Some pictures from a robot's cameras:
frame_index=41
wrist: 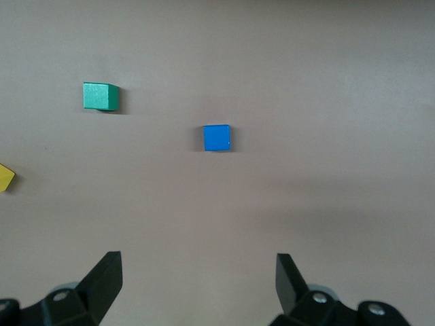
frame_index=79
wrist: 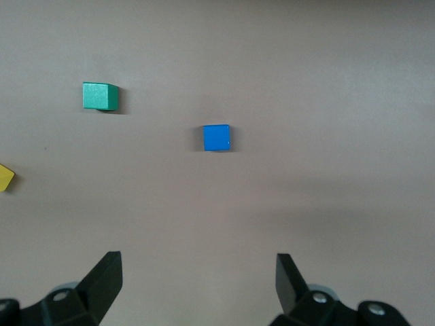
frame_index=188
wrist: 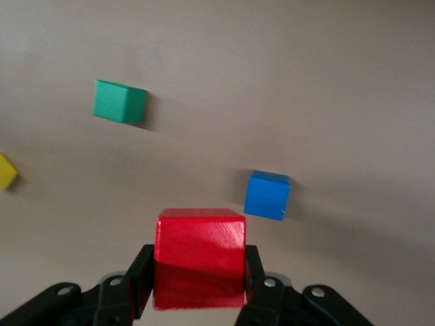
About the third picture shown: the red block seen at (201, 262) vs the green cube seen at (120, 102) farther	green cube
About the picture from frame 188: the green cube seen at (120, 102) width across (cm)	4.8
